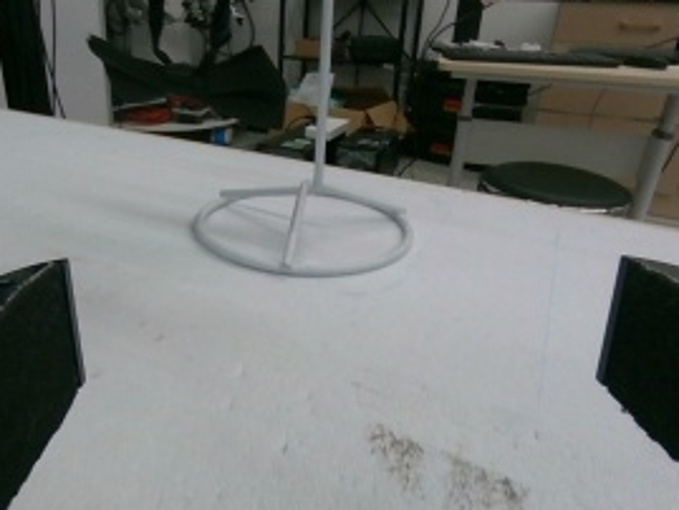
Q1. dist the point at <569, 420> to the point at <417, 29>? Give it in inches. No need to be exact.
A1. Roughly 120 inches.

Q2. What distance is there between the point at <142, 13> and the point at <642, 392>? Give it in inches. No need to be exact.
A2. Somewhere around 122 inches.

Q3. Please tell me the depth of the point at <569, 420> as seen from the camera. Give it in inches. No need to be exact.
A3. Somewhere near 8 inches.

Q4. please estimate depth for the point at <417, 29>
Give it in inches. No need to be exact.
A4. The camera is 117 inches from the point at <417, 29>.

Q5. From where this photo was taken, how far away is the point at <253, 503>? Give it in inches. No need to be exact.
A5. Approximately 6 inches.

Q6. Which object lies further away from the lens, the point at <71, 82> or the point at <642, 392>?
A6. The point at <71, 82> is further away.

